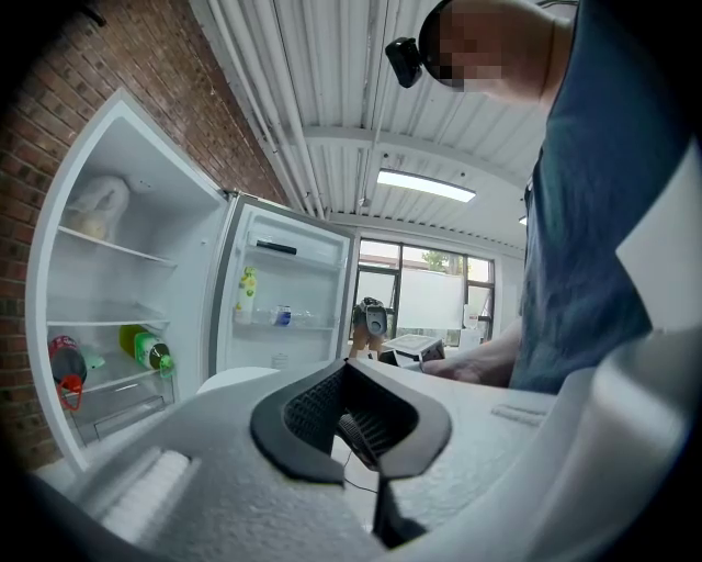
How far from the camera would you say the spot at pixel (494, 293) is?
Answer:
~325.8 centimeters
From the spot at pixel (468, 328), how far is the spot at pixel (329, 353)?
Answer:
~338.7 centimeters
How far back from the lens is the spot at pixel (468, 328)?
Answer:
~283.1 centimeters
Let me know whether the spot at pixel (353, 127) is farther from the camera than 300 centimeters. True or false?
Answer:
false
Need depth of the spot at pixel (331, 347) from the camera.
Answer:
~61.0 centimeters
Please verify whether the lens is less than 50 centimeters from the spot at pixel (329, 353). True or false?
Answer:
false
